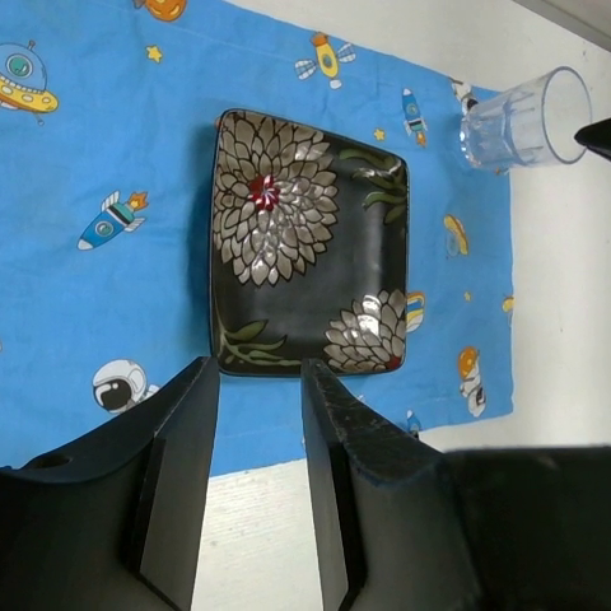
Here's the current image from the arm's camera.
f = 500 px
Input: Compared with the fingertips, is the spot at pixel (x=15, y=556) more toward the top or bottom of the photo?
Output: bottom
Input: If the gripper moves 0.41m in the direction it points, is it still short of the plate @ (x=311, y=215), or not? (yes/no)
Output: no
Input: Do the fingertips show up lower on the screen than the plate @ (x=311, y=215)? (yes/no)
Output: yes
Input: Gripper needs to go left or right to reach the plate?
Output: right
